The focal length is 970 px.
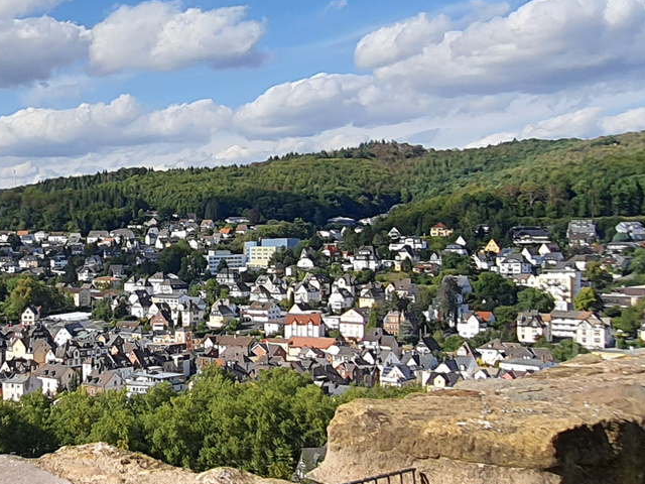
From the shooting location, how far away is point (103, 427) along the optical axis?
154 ft

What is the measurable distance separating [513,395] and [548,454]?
2.11 ft

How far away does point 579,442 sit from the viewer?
4.00 m

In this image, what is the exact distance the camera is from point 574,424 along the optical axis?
13.1ft

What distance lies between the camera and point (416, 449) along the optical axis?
4.00m

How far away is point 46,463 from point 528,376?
2787mm

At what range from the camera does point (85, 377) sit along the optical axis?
75311mm

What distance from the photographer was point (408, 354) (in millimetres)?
82638

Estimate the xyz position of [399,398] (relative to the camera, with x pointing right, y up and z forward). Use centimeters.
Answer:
(25, -65, 428)

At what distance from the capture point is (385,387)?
63702mm

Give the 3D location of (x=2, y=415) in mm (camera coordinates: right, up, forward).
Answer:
(-16645, -9128, 48070)

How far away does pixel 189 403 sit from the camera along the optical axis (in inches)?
2019

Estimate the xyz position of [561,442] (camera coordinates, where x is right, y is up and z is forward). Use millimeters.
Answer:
(785, -728, 3927)

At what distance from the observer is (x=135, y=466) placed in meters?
3.35
